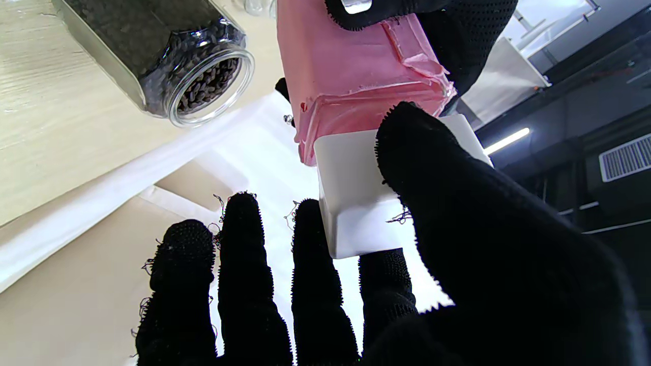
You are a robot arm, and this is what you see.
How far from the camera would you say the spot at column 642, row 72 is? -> It's roughly 283.8 centimetres from the lens.
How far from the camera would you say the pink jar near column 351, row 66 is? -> It's roughly 10.7 centimetres from the lens.
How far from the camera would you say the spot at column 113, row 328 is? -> It's roughly 39.1 centimetres from the lens.
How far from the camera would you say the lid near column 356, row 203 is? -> It's roughly 10.0 centimetres from the lens.
